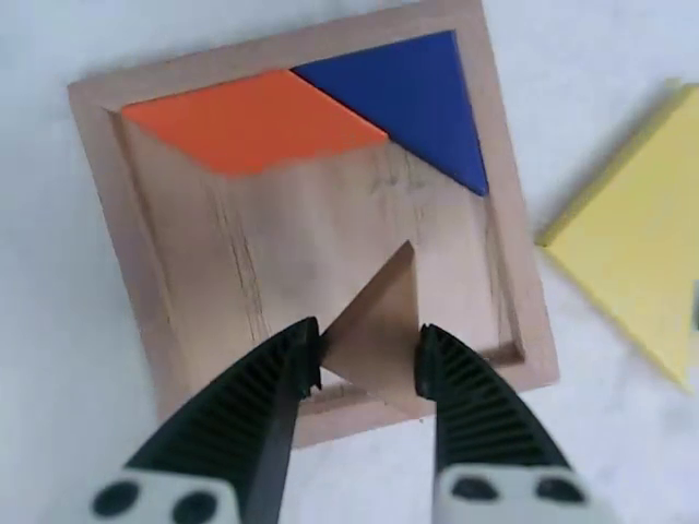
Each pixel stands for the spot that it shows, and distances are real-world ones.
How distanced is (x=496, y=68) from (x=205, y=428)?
0.154 metres

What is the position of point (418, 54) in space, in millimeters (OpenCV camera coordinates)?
(26, -69, 171)

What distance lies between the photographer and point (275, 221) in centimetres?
17.0

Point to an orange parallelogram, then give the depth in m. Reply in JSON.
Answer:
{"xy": [253, 118], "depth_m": 0.165}

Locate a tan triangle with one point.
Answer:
(378,317)

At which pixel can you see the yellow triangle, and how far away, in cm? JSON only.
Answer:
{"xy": [639, 257], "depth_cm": 19.0}

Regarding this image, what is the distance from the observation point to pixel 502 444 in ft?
0.284

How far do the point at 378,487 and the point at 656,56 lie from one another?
193mm

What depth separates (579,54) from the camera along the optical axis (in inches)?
7.22

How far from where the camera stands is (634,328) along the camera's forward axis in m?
0.191

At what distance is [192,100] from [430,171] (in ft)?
0.276

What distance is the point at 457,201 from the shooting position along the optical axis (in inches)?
7.05

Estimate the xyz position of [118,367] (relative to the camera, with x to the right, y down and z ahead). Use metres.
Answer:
(-0.077, 0.039, 0.171)

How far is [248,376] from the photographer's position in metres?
0.106

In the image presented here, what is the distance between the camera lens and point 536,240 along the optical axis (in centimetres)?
18.6

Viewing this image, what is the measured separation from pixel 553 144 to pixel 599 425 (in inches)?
4.39

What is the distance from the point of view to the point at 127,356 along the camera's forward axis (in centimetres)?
17.0

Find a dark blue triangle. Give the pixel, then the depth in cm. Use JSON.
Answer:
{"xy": [421, 90], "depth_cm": 17.2}

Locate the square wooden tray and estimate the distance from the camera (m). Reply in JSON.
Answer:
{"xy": [197, 262], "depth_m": 0.169}
